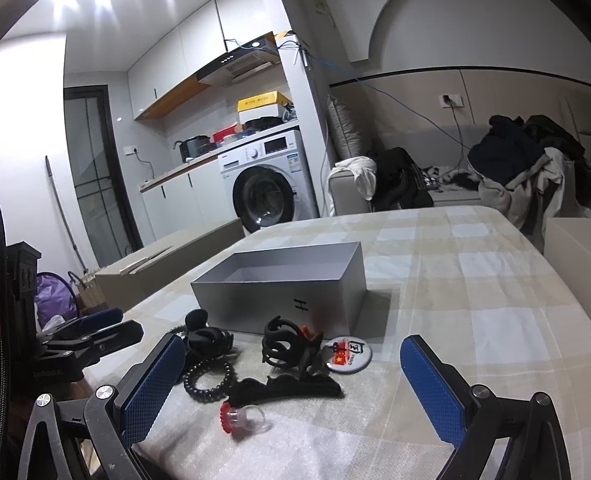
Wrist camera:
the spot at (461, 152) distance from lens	1.34 m
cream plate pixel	Not in frame
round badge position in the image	(348, 354)
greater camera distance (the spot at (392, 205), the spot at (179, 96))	The spot at (179, 96)
